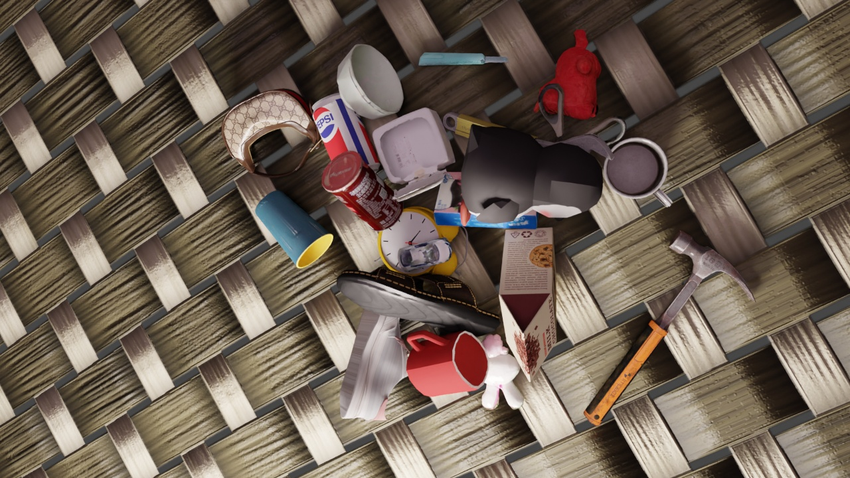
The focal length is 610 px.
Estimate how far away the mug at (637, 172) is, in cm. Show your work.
Edges: (602, 172), (667, 172)
Physical size across the line of sight ≈ 9.3 cm
Size in the image = 667 − 602 = 65 px
Depth = focal length × physical size ÷ size in the image = 610 × 9.3 ÷ 65 = 87.3 cm
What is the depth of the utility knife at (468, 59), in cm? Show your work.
Edges: (418, 59), (507, 59)
Physical size across the line of sight ≈ 13.9 cm
Size in the image = 507 − 418 = 89 px
Depth = focal length × physical size ÷ size in the image = 610 × 13.9 ÷ 89 = 95.3 cm
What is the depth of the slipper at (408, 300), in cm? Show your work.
Edges: (336, 278), (500, 319)
Physical size across the line of sight ≈ 25.4 cm
Size in the image = √((500 − 336)² + (319 − 278)²) = 169 px
Depth = focal length × physical size ÷ size in the image = 610 × 25.4 ÷ 169 = 91.7 cm
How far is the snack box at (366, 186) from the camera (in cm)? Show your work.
Edges: (331, 160), (394, 224)
Physical size across the line of sight ≈ 13.7 cm
Size in the image = √((394 − 331)² + (224 − 160)²) = 90 px
Depth = focal length × physical size ÷ size in the image = 610 × 13.7 ÷ 90 = 92.9 cm
